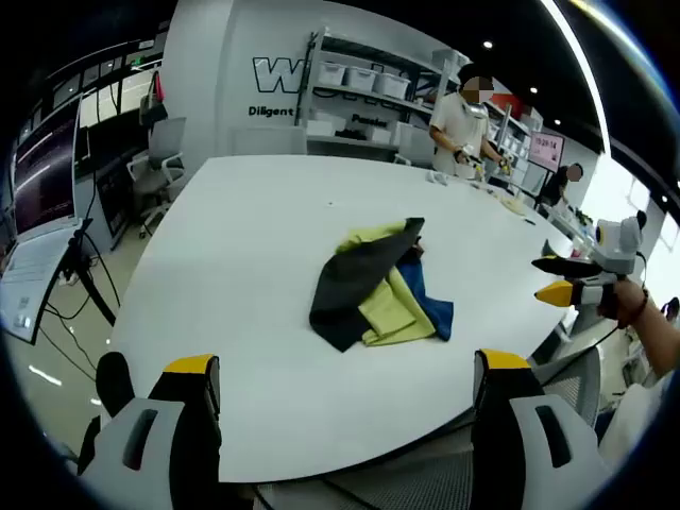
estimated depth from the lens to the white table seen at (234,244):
42 centimeters
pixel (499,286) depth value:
46 centimeters
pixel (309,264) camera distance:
42 centimeters
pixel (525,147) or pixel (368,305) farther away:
Pixel (525,147)
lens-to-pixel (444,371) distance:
28 centimeters
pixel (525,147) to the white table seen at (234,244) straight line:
489 centimeters
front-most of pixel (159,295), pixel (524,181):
Pixel (159,295)
